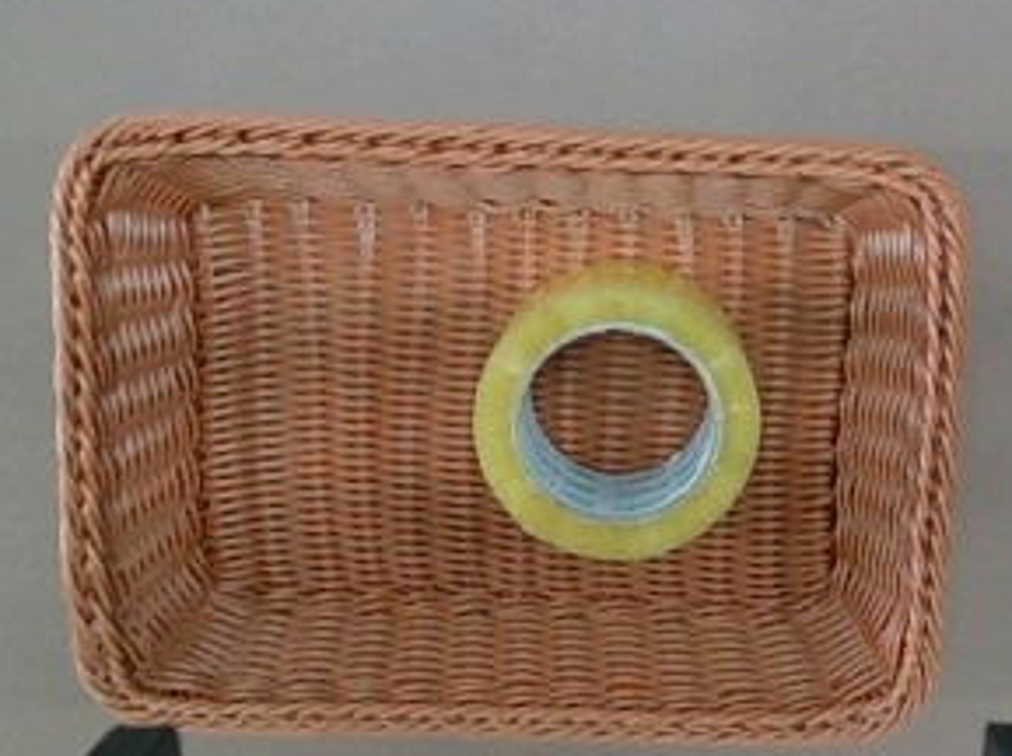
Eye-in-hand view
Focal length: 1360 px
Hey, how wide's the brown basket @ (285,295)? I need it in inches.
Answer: 9.5 in.
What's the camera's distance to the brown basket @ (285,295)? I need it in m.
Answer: 0.568 m.
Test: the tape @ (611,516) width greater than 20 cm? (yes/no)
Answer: No.
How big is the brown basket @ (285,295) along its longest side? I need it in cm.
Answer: 34.3 cm.
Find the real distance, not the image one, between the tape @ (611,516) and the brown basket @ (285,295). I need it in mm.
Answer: 165 mm.
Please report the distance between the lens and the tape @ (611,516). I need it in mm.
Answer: 543 mm.
